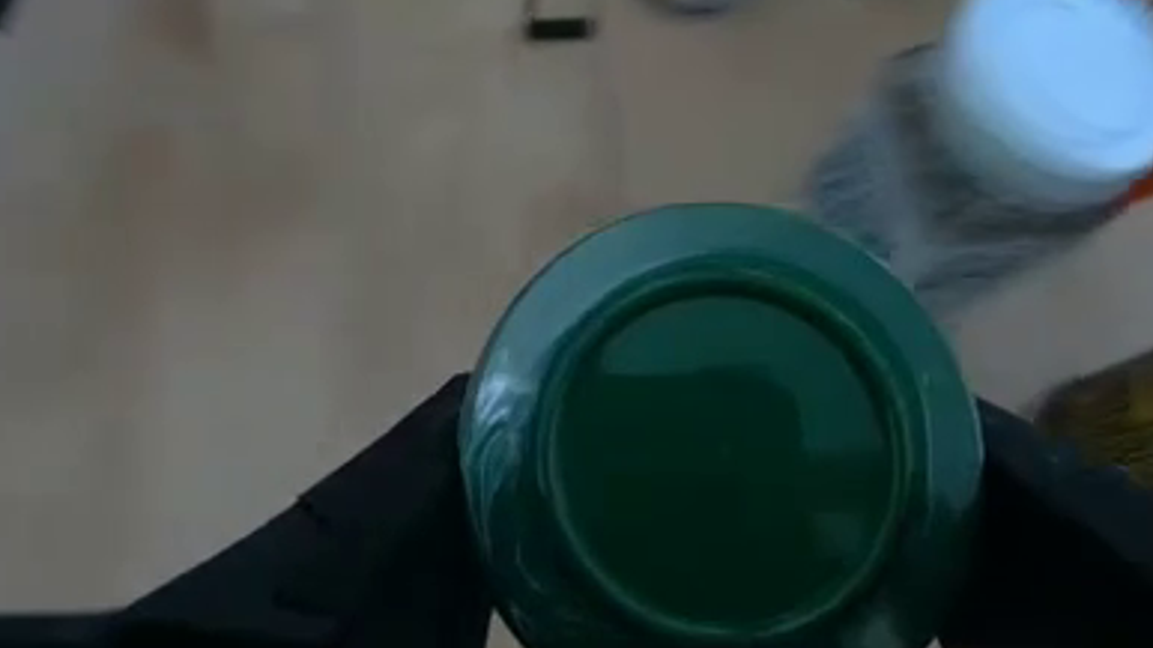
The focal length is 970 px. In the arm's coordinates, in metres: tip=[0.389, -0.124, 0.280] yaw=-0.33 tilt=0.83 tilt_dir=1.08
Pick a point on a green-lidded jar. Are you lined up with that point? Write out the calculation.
Green-lidded jar: pixel (727, 461)
Where the gripper would land if it went straight down: (707, 405)
Gap right in the image: about -0.006 m, ignoring height (the point only appears right of the landing spot because of the viewpoint)
Gap up in the image: about -0.013 m
Image right, in the arm's axes = (cos(yaw), sin(yaw)) = (cos(-0.33), sin(-0.33)) = (0.946, -0.324)
Image up, in the arm's axes = (-sin(yaw), cos(yaw)) = (0.324, 0.946)
Move = gap right * image right + gap up * image up = -0.006 * (0.946, -0.324) + (-0.013) * (0.324, 0.946) = (-0.010, -0.010) m
Goal = tip + move = (0.389, -0.124) + (-0.010, -0.010) = (0.379, -0.134) m
Length of the move = sqrt((-0.010)^2 + (-0.010)^2) = 0.014 m
Lined up (within 0.02 m)? 0.014 < 0.02, so yes
